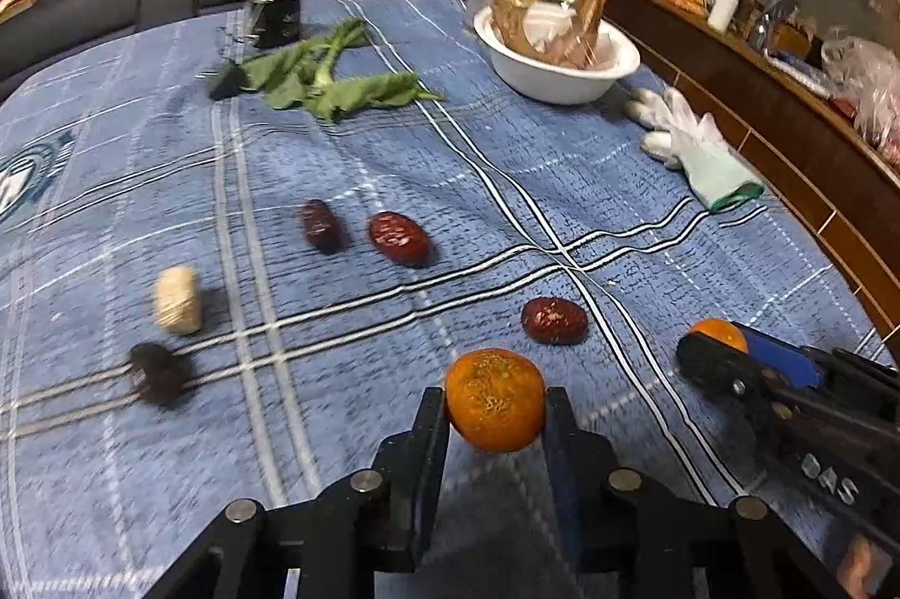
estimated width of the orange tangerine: 2.7cm
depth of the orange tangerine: 10.9cm
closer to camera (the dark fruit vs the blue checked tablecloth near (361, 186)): the dark fruit
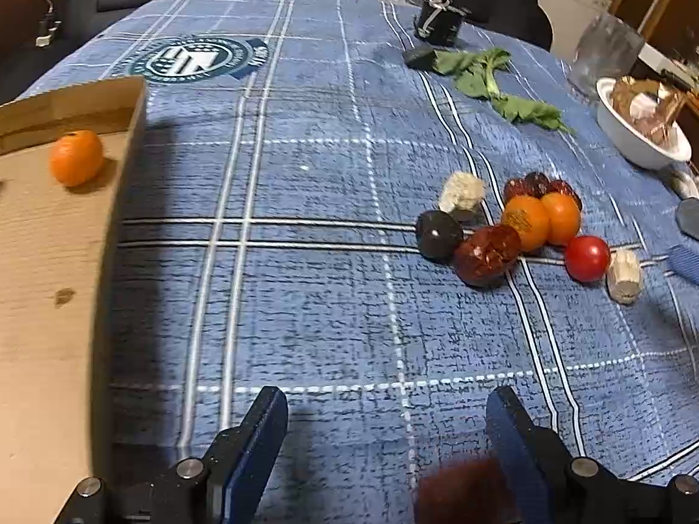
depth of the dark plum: 18.2cm
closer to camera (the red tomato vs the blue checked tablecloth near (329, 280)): the blue checked tablecloth
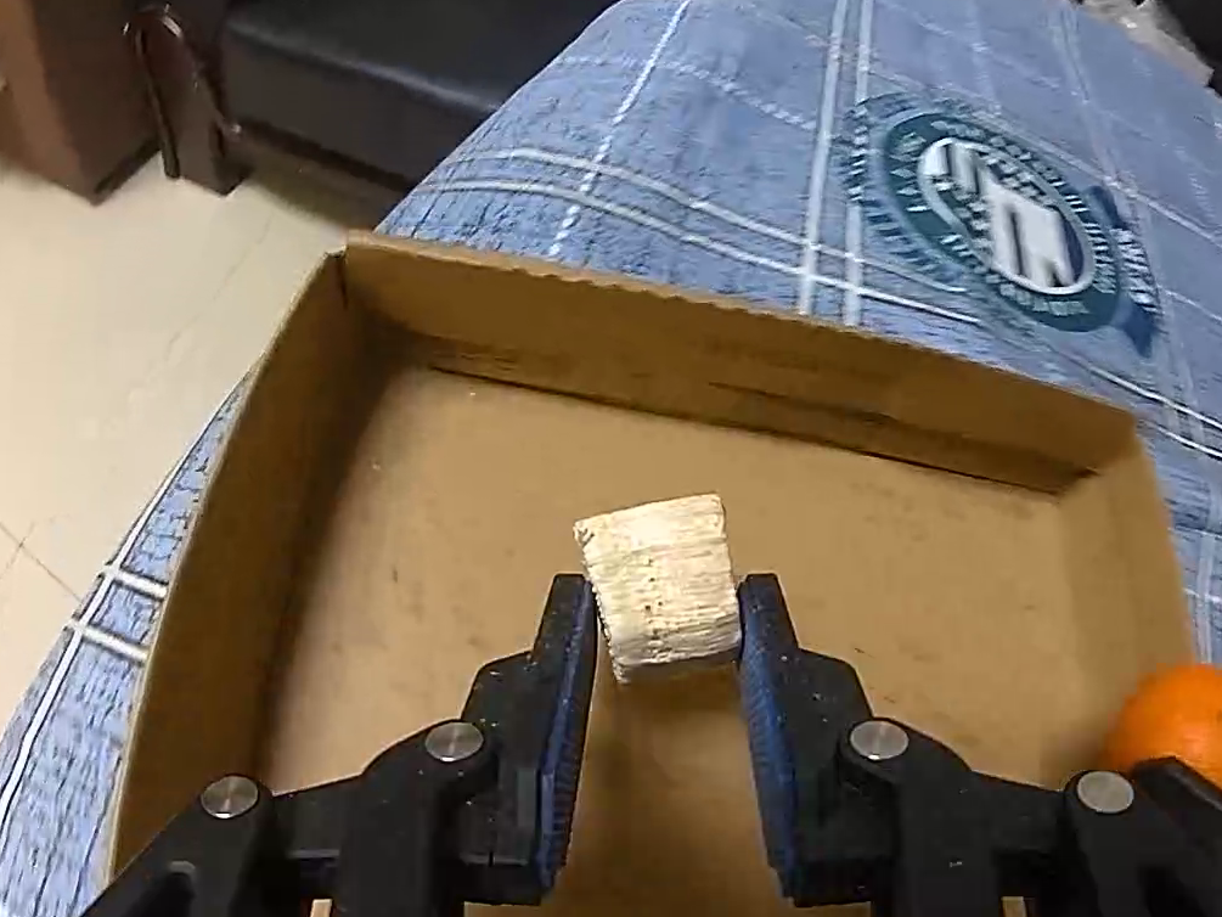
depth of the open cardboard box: 16.2cm
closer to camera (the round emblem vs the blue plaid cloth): the round emblem
